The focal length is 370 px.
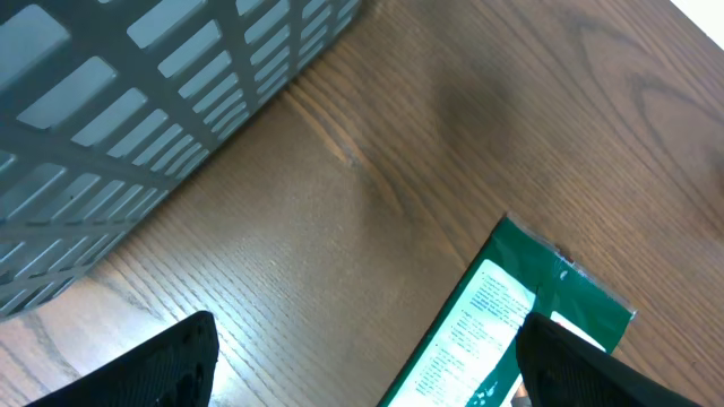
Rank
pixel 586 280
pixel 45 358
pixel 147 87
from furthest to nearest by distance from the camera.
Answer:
1. pixel 586 280
2. pixel 45 358
3. pixel 147 87

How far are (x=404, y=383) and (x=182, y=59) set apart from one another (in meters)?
0.261

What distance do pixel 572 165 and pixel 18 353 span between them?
461 millimetres

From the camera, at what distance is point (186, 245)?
278mm

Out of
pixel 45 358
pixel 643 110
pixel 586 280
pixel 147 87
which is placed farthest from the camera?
pixel 643 110

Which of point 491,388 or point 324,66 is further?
point 324,66

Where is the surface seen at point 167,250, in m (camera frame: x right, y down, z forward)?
(-0.149, 0.035, 0.276)

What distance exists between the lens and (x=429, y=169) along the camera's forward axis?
31.2cm

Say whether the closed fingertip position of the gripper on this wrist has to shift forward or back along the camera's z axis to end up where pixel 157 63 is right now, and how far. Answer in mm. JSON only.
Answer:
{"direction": "forward", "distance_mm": 25}

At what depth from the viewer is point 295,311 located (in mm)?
284

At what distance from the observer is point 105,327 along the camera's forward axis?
265 millimetres

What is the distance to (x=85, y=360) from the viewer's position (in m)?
0.261

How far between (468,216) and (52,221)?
27.0cm

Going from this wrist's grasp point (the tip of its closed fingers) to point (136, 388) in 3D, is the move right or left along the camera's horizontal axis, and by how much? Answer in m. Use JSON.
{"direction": "left", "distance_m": 0.040}

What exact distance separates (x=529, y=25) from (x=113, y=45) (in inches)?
13.93

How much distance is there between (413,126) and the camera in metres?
0.314

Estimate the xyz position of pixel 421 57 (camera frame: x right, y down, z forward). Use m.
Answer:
(0.049, -0.129, 0.323)

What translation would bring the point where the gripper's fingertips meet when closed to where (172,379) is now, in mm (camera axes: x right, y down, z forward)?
(-40, 3, -19)

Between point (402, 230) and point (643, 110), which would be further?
point (643, 110)

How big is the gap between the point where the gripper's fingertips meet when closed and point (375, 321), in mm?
205

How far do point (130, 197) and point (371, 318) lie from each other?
188mm

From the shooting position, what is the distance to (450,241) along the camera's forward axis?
0.307m

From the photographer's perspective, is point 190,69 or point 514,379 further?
point 514,379

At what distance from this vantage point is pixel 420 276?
0.300 m

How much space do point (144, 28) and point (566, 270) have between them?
328 mm

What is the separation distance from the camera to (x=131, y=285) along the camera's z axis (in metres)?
0.270

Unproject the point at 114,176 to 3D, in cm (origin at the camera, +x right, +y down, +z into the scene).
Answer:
(-10.8, -1.2, 15.7)
